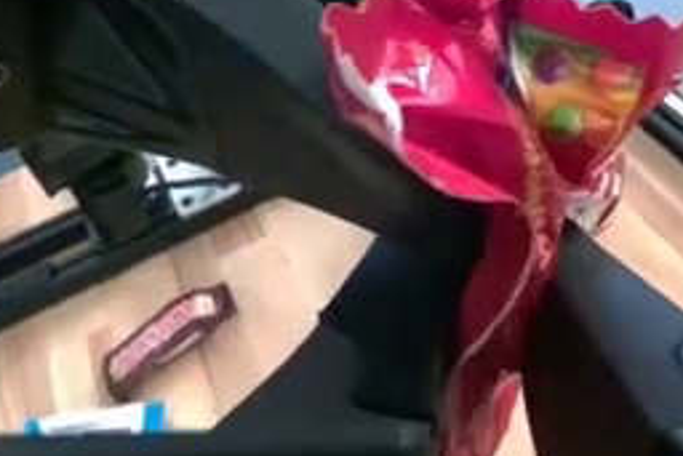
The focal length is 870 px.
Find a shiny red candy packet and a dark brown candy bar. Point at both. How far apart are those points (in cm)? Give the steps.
Shiny red candy packet: at (497, 78), depth: about 8.5 cm
Dark brown candy bar: at (201, 308), depth: about 58.1 cm
Difference in the image plane: about 20.5 cm
Depth difference = 58.1 - 8.5 = 49.6 cm
Straight-line distance = sqrt(difference in the image plane^2 + depth difference^2) = sqrt(20.5^2 + 49.6^2) = 53.7 cm
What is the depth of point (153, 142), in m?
0.114
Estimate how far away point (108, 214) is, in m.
0.645
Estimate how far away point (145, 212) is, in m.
0.657
